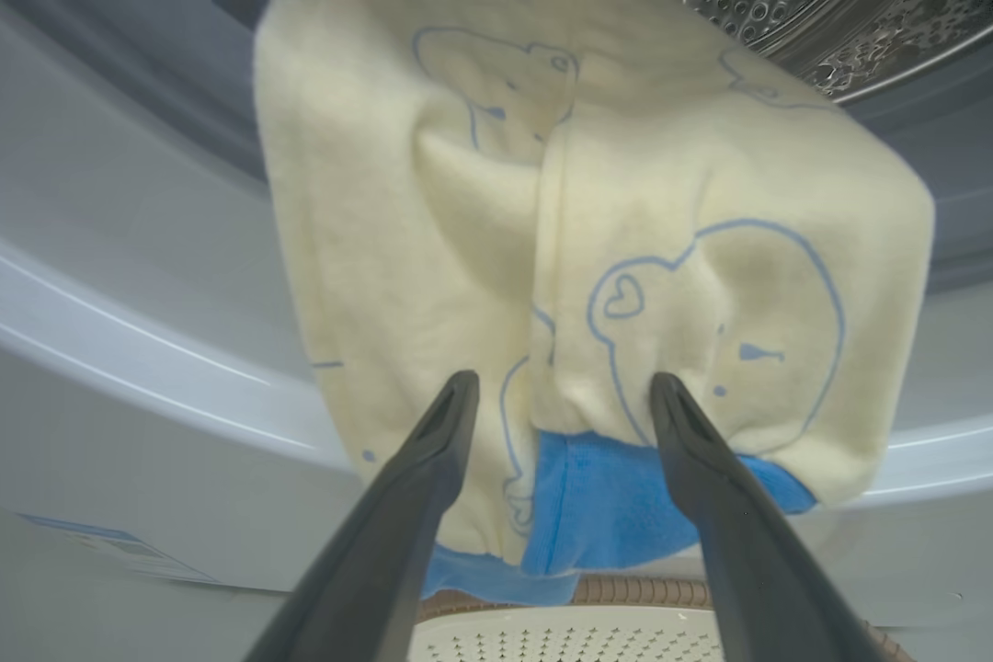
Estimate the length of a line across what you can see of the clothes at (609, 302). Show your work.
Actual span ~ 13.2 cm
Opposite edges: (294, 302), (921, 302)
Span in the image = 921 - 294 = 627 px
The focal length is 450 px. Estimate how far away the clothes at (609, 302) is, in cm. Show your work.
Distance = focal length * actual span / span in the image = 450 * 13.2 / 627 = 9.5 cm
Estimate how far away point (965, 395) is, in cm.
13.3
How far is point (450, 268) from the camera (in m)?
0.096
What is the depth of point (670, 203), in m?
0.090
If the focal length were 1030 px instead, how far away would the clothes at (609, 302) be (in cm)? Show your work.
Distance = focal length * actual span / span in the image = 1030 * 13.2 / 627 = 21.7 cm
